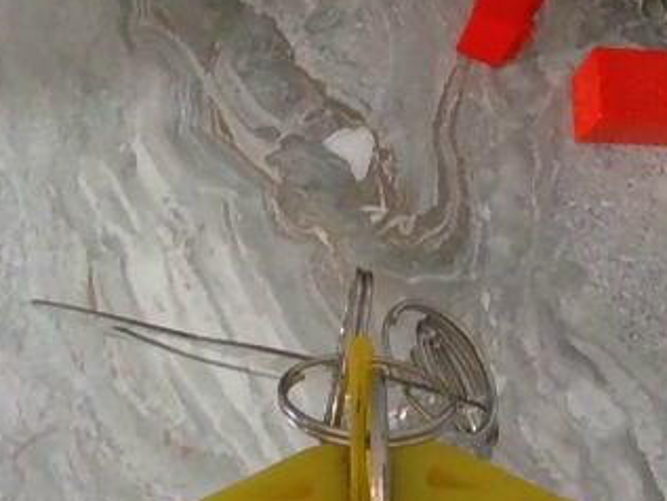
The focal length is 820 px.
### Please tell me the depth of the point at 325,238 as seen from the camera. (in mm)
314mm

### depth from camera for the point at 259,352
(in mm)
304mm

### What's the z-distance of the point at 495,373 from the camera, in mm?
306mm

### the depth at the point at 171,163, in mm?
318mm

### Quick one: depth of the point at 139,459, in mm?
295mm

### Guess how far the point at 630,462 is from the lens. (in mm)
301mm

### The point at 604,457 — depth, in mm?
301mm

